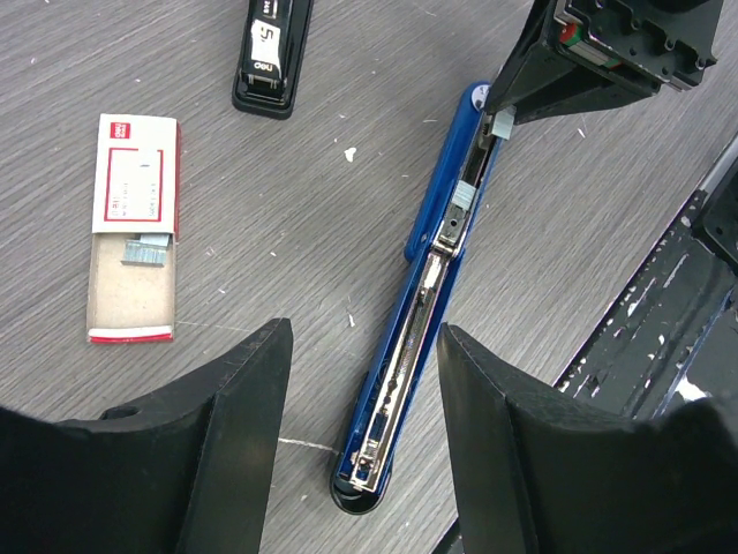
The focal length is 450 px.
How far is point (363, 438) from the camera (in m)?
0.213
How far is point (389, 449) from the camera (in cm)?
21.3
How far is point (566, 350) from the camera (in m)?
0.285
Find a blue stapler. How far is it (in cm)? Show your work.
Location: (439, 236)
Opposite edges: (346, 510), (485, 111)
Size in pixels = √((485 - 346)² + (510 - 111)²) = 423 px
True size ≈ 24.0 cm
Distance = focal length · true size / size in pixels = 450 · 24.0 / 423 = 25.5 cm
